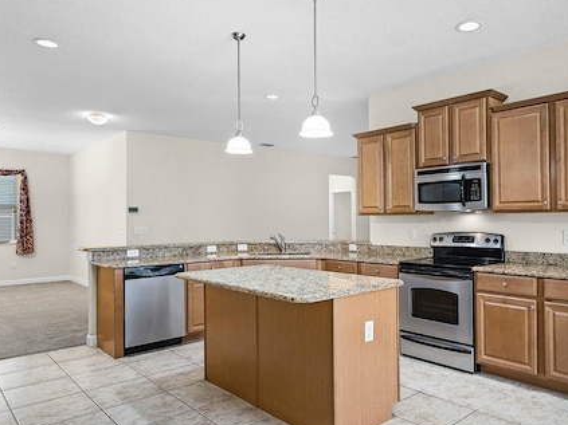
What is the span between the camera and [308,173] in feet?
30.6

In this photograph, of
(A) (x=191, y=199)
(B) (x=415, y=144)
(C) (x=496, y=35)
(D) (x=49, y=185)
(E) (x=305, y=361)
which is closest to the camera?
(E) (x=305, y=361)

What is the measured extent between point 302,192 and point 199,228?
8.11 ft

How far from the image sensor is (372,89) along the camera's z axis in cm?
474

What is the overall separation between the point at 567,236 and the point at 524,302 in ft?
2.47

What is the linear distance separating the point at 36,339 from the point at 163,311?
162 cm

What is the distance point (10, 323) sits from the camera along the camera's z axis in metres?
5.95

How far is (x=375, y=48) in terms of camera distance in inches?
143

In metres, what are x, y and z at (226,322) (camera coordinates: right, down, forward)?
(-0.43, 0.83, 3.40)

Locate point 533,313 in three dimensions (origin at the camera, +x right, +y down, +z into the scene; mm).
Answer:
(1816, 733, 3042)

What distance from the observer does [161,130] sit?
275 inches

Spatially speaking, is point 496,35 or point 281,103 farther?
point 281,103

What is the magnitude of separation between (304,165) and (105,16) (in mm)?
6298

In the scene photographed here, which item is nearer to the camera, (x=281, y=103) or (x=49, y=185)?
(x=281, y=103)

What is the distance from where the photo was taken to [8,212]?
9228mm

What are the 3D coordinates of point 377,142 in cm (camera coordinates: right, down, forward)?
(102, -75, 467)

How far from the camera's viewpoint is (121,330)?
437cm

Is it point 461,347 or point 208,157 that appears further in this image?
point 208,157

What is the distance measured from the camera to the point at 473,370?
3436mm

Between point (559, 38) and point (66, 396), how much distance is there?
15.3ft

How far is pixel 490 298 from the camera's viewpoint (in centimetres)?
330

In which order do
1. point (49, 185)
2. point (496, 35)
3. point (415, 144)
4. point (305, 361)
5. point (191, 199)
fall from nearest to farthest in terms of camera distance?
1. point (305, 361)
2. point (496, 35)
3. point (415, 144)
4. point (191, 199)
5. point (49, 185)

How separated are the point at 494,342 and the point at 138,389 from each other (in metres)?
2.78
